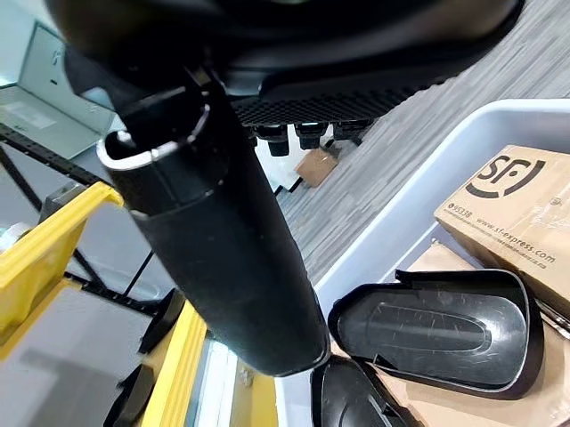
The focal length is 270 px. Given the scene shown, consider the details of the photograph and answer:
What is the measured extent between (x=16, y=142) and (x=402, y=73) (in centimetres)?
111.1

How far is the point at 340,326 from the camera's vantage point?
17.37 inches

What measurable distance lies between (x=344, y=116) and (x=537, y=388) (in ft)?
1.08

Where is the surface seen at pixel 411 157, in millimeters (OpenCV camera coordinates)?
(578, -290, 1222)

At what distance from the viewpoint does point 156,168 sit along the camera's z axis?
0.05 m

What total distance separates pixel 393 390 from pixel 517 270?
207 millimetres

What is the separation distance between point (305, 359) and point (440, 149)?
404 millimetres

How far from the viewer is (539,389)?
238mm

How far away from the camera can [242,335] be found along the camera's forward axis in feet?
0.22

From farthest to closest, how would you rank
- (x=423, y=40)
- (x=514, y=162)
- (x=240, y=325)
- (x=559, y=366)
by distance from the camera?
(x=514, y=162) → (x=559, y=366) → (x=240, y=325) → (x=423, y=40)

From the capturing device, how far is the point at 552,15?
0.95 m

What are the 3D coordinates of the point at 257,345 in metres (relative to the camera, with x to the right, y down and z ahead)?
(-0.007, 0.033, 0.070)

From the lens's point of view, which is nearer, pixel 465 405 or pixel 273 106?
pixel 273 106

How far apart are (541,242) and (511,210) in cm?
5.3

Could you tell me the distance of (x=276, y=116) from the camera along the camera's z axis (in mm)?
65

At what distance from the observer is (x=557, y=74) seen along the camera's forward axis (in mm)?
821

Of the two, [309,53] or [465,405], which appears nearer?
[309,53]

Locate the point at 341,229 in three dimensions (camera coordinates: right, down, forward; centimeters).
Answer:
(30.2, 4.0, 141.0)

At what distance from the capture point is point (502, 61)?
1049mm

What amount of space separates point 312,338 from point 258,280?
0.03 m

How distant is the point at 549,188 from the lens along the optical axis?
11.11 inches

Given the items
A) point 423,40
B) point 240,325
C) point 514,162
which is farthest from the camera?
point 514,162
